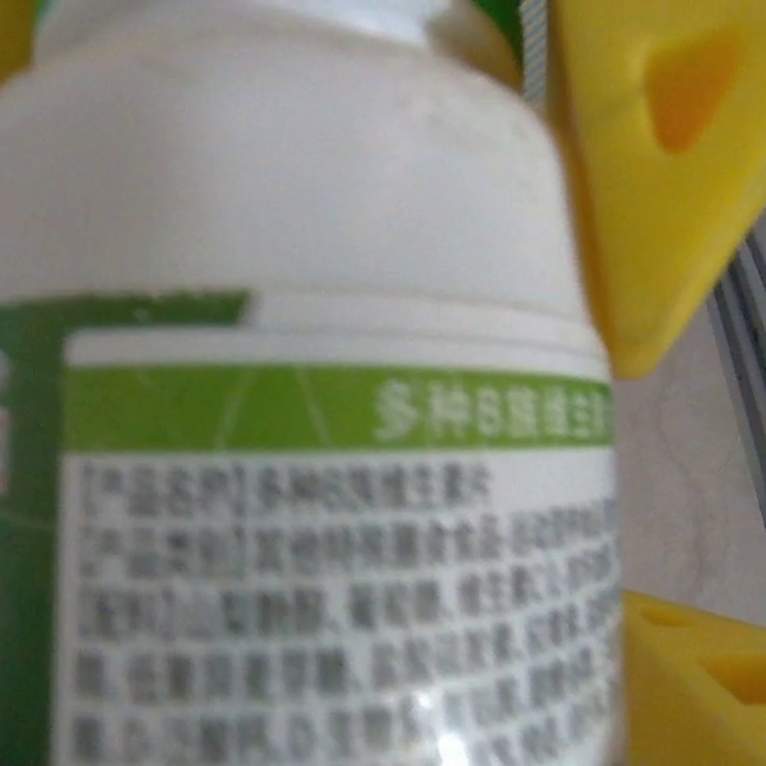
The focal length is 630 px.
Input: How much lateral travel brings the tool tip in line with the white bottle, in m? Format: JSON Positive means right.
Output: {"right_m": -0.007}
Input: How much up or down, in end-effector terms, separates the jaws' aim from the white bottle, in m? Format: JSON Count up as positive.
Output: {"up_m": 0.050}
